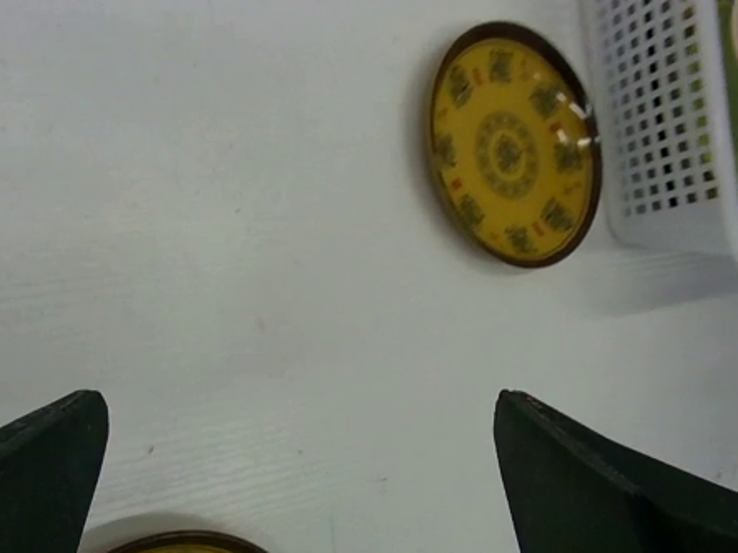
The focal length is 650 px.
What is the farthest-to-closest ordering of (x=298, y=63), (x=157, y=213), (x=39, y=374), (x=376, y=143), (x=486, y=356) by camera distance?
(x=486, y=356)
(x=376, y=143)
(x=298, y=63)
(x=157, y=213)
(x=39, y=374)

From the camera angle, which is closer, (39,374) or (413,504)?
(39,374)

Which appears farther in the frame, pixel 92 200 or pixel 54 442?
pixel 92 200

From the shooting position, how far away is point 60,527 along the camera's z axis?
11.7 cm

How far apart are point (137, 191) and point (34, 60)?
0.06 meters

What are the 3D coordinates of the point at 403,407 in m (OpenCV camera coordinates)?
(0.018, 0.072, 0.351)

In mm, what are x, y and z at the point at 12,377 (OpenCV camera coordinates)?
(-140, 39, 241)

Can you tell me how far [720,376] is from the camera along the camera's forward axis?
21.43 inches

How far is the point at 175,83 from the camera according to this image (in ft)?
0.97

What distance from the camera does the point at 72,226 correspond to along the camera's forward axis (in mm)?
261

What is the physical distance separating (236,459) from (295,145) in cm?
15.6

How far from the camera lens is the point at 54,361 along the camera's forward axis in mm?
251

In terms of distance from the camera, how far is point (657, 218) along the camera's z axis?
1.403 feet

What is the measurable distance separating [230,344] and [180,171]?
81 millimetres

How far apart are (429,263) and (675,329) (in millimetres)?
250

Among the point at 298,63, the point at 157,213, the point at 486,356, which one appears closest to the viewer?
the point at 157,213

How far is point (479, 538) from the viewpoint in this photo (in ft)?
1.23

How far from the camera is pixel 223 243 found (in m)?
0.30

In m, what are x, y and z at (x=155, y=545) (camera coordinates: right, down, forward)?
(-0.088, 0.111, 0.253)

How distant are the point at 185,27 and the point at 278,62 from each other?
0.05m

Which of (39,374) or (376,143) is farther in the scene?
(376,143)

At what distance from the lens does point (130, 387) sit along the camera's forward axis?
0.27m

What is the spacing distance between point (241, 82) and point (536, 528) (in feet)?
0.84
